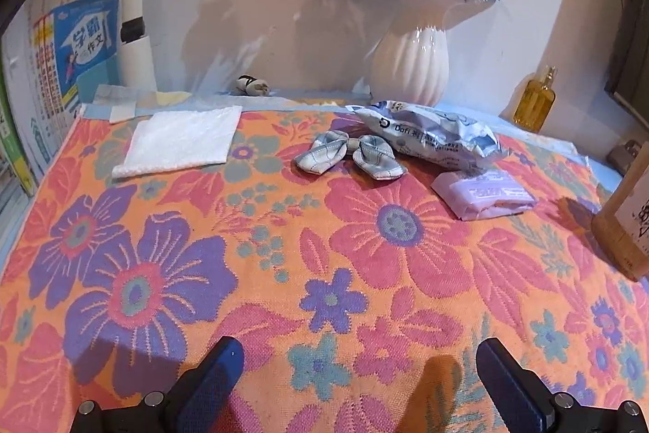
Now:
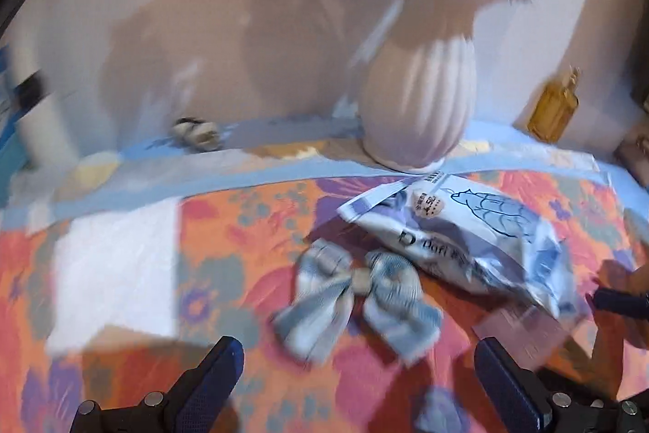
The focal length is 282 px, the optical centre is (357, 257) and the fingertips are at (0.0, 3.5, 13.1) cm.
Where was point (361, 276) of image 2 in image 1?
[353, 140]
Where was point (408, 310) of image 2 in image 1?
[381, 156]
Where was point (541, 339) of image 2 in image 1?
[484, 191]
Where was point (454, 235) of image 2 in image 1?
[413, 120]
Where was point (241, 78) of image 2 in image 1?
[289, 56]
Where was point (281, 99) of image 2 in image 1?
[315, 77]
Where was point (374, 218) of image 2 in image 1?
[364, 110]
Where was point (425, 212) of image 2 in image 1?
[396, 109]
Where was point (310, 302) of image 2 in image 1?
[319, 149]
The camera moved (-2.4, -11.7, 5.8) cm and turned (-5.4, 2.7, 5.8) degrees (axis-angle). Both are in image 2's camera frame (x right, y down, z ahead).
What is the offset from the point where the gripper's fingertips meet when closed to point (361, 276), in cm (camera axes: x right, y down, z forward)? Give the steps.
In image 1: (353, 140)
Lens distortion: small
With the camera's turn undone = (353, 140) rotated by (5.4, -2.7, -5.8) degrees = (325, 109)
Parallax in y = 109 - 276 = -167 px
Pixels from centre = 109 - 257 = -148 px
Depth = (focal length * move down - pixels from centre * move ahead) / parallax = (282 * (-11.7) - (-148) * 5.8) / (-167) = (-3299.4 - (-858.4)) / (-167) = -2441 / (-167) = 14.6 cm
Right of the camera = (x - centre x) * depth / focal length = (361 - 357) * 14.6 / 282 = 0.2 cm
Down from the camera = (y - centre y) * depth / focal length = (276 - 257) * 14.6 / 282 = 1.0 cm
From the fingertips = (right, down, depth) - fingertips = (0.2, 1.0, 14.6) - (0.0, 3.5, 13.1) = (0.2, -2.5, 1.5) cm
Would closing now pinch that exact spot? no
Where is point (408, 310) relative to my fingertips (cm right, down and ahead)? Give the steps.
In image 1: (381, 156)
Lens distortion: small
With the camera's turn undone = (381, 156) rotated by (5.4, -2.7, -5.8) degrees = (356, 124)
Parallax in y = 124 - 310 = -186 px
Pixels from centre = 124 - 257 = -133 px
Depth = (focal length * move down - pixels from centre * move ahead) / parallax = (282 * (-11.7) - (-133) * 5.8) / (-186) = (-3299.4 - (-771.4)) / (-186) = -2528 / (-186) = 13.6 cm
Right of the camera = (x - centre x) * depth / focal length = (408 - 357) * 13.6 / 282 = 2.5 cm
Down from the camera = (y - centre y) * depth / focal length = (310 - 257) * 13.6 / 282 = 2.6 cm
From the fingertips = (right, down, depth) - fingertips = (2.5, 2.6, 13.6) - (0.0, 3.5, 13.1) = (2.5, -0.9, 0.5) cm
Would closing now pinch that exact spot? maybe
